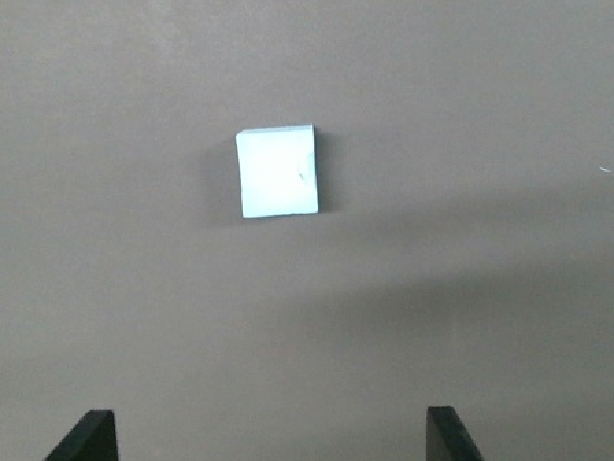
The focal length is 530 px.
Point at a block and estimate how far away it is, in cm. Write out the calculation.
Pixel: (277, 157)
Edge pixels: (274, 128), (280, 214)
Size in pixels = √((280 − 274)² + (214 − 128)²) = 86 px
Physical size ≈ 6.6 cm
Depth = focal length × physical size ÷ size in pixels = 530 × 6.6 ÷ 86 = 40.7 cm
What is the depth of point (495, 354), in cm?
49.6
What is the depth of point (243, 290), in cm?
48.3
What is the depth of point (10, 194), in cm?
46.2
